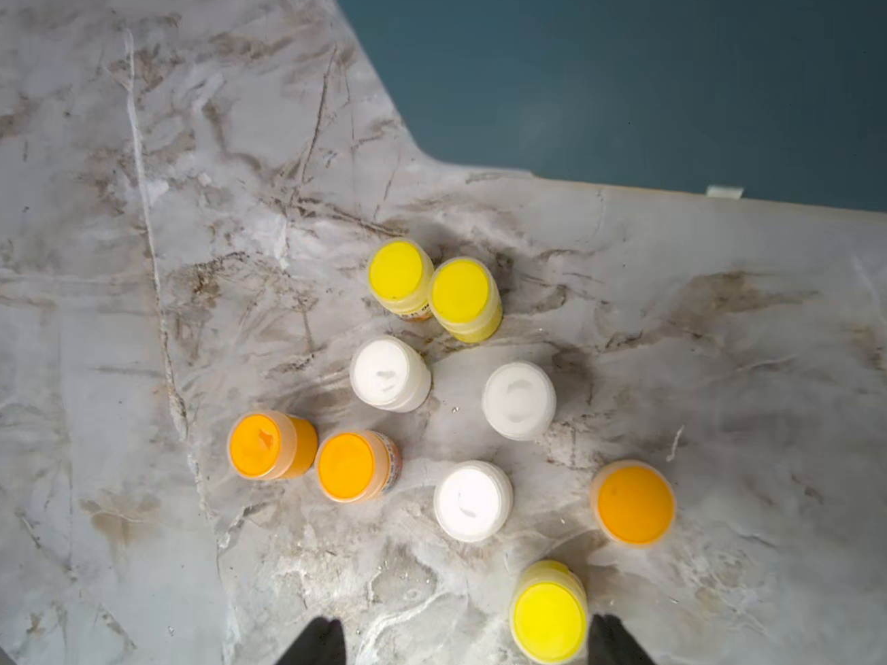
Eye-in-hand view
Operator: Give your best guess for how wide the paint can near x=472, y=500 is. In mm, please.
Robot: Approx. 36 mm
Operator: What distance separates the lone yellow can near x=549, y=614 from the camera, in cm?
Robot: Approx. 19.1 cm
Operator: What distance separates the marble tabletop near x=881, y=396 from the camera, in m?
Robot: Approx. 0.207 m
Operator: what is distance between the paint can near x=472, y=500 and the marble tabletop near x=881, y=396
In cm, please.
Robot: Approx. 19.1 cm
